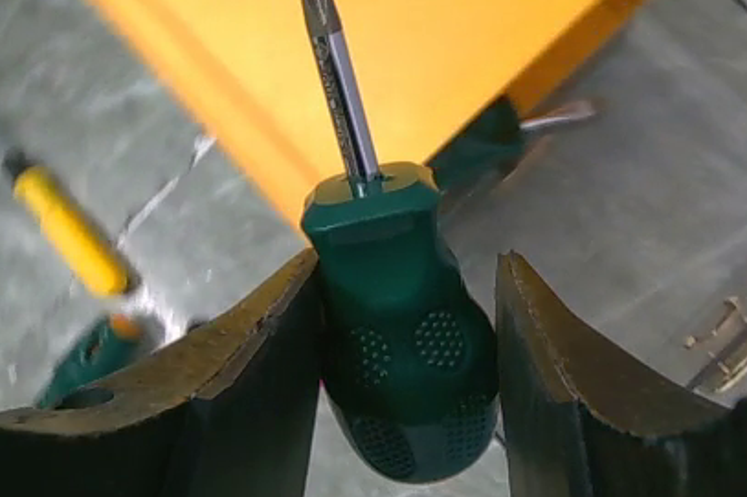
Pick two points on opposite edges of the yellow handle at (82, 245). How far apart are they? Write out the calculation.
Actual span ≈ 8.5 cm
Opposite edges: (24, 172), (120, 293)
Span in the image = √((120 − 24)² + (293 − 172)²) = 154 px
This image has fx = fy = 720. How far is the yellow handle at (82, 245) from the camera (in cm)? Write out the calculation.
Distance from the camera = focal length × actual span / span in the image = 720 × 8.5 / 154 = 39.7 cm
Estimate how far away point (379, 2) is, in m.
0.244
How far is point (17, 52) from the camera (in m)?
0.416
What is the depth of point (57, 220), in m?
0.379
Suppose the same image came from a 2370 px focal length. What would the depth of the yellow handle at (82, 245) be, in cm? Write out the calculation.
Distance from the camera = focal length × actual span / span in the image = 2370 × 8.5 / 154 = 130.8 cm
